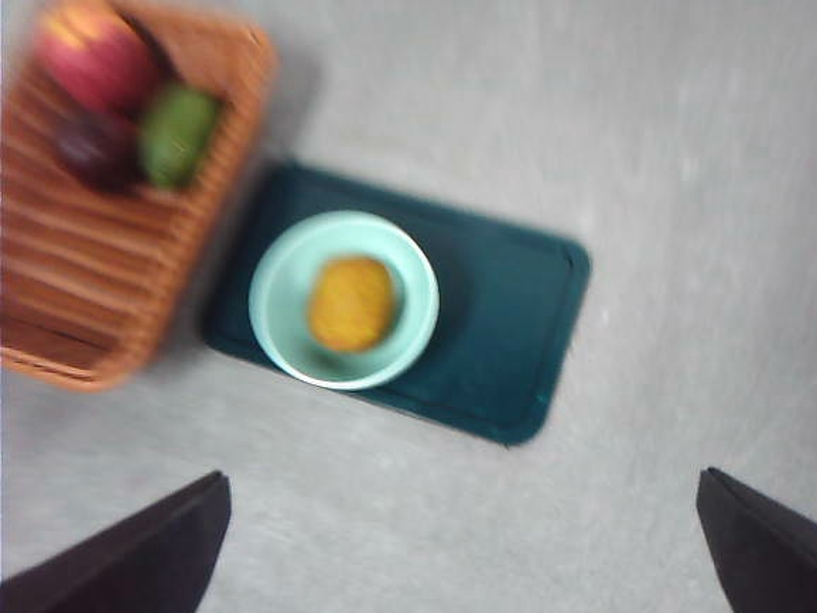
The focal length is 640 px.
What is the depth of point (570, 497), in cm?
43.6
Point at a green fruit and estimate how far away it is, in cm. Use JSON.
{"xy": [180, 119], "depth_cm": 46.5}
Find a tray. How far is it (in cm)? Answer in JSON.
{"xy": [99, 264], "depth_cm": 49.3}
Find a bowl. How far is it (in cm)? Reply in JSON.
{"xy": [287, 271], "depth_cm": 44.0}
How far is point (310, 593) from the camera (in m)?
0.427
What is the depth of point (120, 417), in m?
0.469
